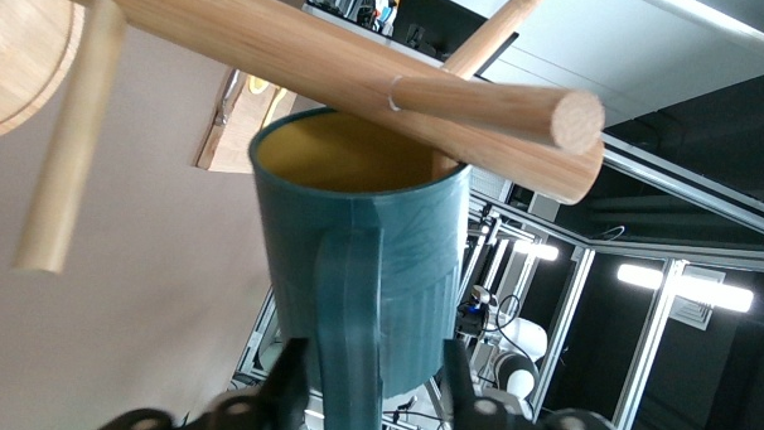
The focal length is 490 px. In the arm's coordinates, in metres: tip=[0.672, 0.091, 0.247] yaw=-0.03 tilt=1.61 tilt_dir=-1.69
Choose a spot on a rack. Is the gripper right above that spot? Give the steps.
Rack: pixel (254, 15)
Spot straight below the gripper: (376, 364)
Offset right in the image ≈ 0.091 m (as if seen from straight overhead; perspective puts the point's pixel left of the landing spot)
Offset up in the image ≈ 0.006 m
Image right, in the arm's axes = (cos(yaw), sin(yaw)) = (cos(-0.03), sin(-0.03)) = (1.000, -0.030)
Image up, in the arm's axes = (-sin(yaw), cos(yaw)) = (0.030, 1.000)
Move = offset right * image right + offset up * image up = 0.091 * (1.000, -0.030) + 0.006 * (0.030, 1.000) = (0.091, 0.003) m
Goal = tip + move = (0.672, 0.091) + (0.091, 0.003) = (0.763, 0.094) m
Distance to move = sqrt(0.091^2 + 0.003^2) = 0.091 m
Lined up (within 0.02 m)? 0.091 >= 0.02, so no
